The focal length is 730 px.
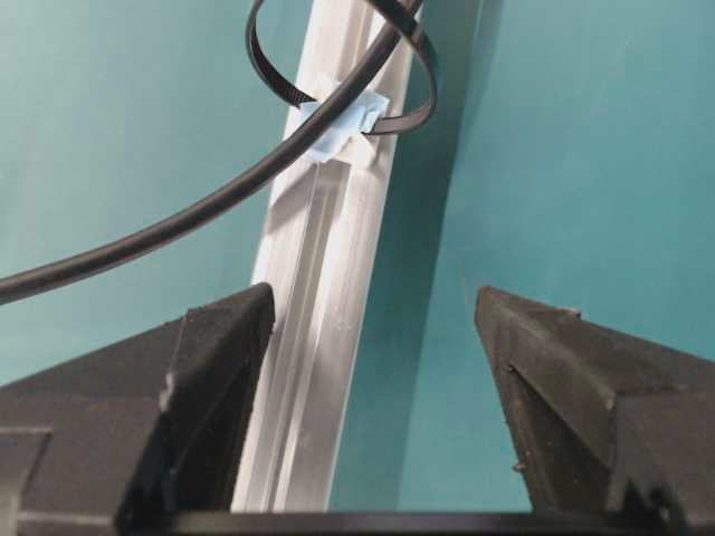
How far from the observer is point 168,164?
20.9cm

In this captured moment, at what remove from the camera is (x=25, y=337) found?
0.195 m

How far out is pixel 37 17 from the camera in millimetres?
213

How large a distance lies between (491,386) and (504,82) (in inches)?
3.73

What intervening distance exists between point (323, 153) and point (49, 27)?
0.096m

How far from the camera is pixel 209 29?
0.218 metres

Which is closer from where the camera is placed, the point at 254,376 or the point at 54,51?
the point at 254,376

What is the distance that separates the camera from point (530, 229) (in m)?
0.219

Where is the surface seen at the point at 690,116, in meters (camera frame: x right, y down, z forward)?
(0.108, -0.052, 0.232)

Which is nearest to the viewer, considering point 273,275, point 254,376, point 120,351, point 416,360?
point 120,351

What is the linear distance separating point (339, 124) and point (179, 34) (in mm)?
69

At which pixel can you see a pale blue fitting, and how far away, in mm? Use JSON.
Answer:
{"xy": [341, 124], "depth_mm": 182}

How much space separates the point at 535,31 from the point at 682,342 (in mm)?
107

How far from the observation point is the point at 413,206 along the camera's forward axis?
0.709 feet

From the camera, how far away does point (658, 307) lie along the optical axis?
21.9 cm

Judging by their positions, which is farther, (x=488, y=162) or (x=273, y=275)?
(x=488, y=162)

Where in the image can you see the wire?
(169, 229)

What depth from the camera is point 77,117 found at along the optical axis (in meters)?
0.208

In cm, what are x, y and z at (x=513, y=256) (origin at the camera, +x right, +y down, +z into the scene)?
(4.8, -0.7, 21.7)
